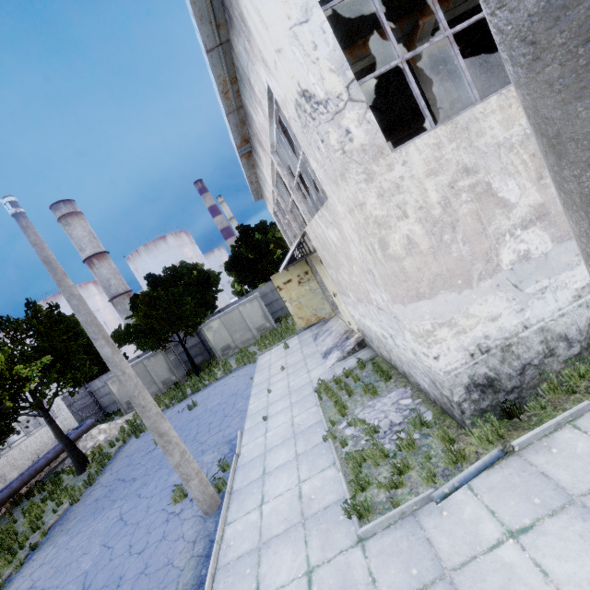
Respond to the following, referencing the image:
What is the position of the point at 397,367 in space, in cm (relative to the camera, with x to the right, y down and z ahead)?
(306, 215, 878)

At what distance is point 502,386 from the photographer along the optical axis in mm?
5582

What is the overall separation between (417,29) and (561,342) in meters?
8.01

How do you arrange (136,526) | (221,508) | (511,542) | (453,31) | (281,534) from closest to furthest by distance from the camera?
(511,542) → (453,31) → (281,534) → (221,508) → (136,526)

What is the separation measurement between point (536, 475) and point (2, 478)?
2672 cm

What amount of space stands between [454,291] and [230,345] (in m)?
21.4

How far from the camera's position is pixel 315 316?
18203 mm

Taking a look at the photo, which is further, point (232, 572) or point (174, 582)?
point (174, 582)

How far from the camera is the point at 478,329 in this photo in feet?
17.9

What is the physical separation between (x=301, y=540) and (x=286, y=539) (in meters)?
0.38

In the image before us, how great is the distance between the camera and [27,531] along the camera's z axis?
12.1m

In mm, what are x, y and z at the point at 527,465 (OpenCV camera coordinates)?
(3693, 2698, 4680)

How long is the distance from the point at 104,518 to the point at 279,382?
7.73m

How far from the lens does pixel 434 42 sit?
200 inches

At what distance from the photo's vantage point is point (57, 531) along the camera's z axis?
11188 millimetres

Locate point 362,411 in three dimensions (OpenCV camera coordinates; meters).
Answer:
(1.88, 3.24, 8.20)

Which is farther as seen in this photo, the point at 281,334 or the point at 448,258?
the point at 281,334

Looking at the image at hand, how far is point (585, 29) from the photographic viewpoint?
2.31ft

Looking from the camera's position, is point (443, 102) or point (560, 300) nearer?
point (560, 300)

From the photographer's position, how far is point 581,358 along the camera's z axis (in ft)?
18.1

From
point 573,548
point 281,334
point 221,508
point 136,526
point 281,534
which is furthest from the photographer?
point 281,334

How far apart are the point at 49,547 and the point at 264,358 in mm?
11752

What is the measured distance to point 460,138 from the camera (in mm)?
5090
